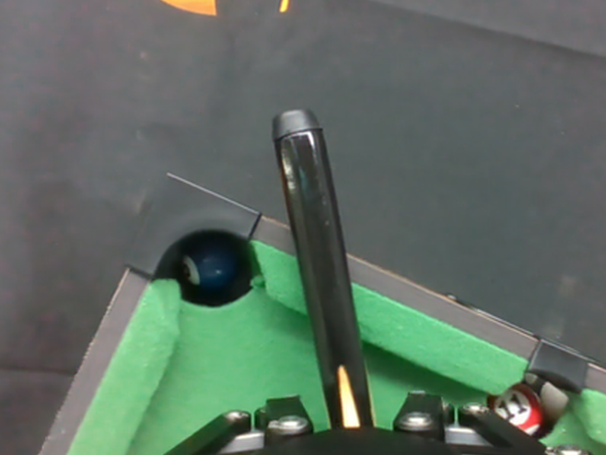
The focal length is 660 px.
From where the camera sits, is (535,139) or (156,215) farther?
(535,139)

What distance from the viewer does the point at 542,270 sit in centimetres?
32.9

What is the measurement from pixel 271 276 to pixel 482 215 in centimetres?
12.9

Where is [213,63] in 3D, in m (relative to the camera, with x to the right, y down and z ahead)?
(-0.043, -0.079, 0.324)

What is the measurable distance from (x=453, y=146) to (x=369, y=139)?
1.71 inches

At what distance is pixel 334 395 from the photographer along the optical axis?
0.173m

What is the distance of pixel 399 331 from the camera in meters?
0.257

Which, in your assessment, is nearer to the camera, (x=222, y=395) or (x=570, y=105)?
(x=222, y=395)

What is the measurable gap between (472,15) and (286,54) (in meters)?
0.097

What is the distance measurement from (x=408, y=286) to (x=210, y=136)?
0.416 feet

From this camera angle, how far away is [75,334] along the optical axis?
0.323 meters

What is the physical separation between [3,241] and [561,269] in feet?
0.891

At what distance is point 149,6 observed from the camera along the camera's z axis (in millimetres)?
322

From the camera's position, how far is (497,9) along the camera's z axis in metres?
0.327

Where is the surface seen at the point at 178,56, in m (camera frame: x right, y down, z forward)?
(-0.059, -0.082, 0.323)

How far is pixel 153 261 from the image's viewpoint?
252 millimetres

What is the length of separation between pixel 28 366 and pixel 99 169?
9.7 centimetres

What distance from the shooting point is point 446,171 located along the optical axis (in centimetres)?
32.8

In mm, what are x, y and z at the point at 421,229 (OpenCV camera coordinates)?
(60, 1, 328)

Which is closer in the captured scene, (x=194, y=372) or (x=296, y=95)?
(x=194, y=372)

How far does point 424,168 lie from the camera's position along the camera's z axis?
0.327m
